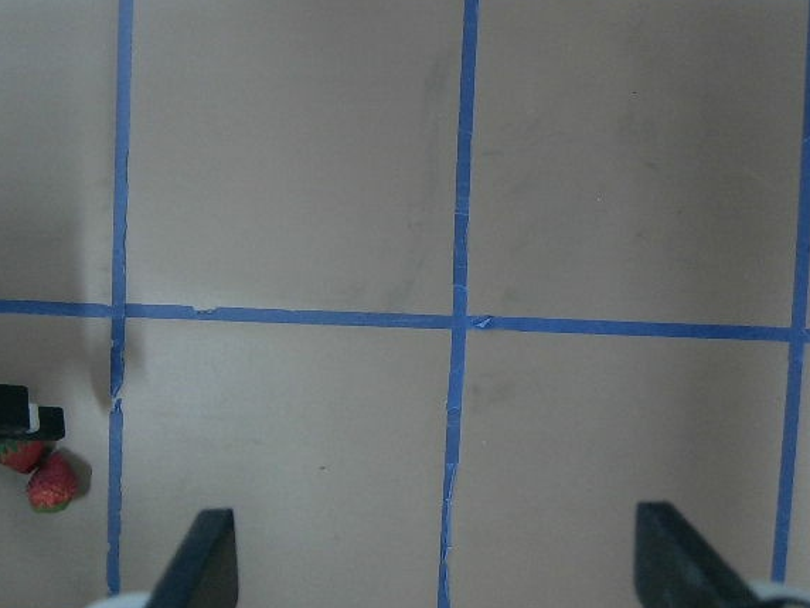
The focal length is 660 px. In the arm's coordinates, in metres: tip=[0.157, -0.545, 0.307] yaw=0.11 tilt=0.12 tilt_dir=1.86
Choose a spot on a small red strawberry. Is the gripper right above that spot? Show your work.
Small red strawberry: pixel (54, 483)
Where the gripper would land: (413, 371)
Offset right in the image ~ -0.255 m
Offset up in the image ~ -0.072 m
Image right, in the arm's axes = (cos(yaw), sin(yaw)) = (cos(0.11), sin(0.11)) = (0.994, 0.110)
Image up, in the arm's axes = (-sin(yaw), cos(yaw)) = (-0.110, 0.994)
Move = offset right * image right + offset up * image up = -0.255 * (0.994, 0.110) + (-0.072) * (-0.110, 0.994) = (-0.246, -0.100) m
Target = tip + move = (0.157, -0.545) + (-0.246, -0.100) = (-0.089, -0.645) m
Length of the move = sqrt((-0.246)**2 + (-0.100)**2) = 0.266 m
Lined up (within 0.02 m)? 0.266 >= 0.02, so no
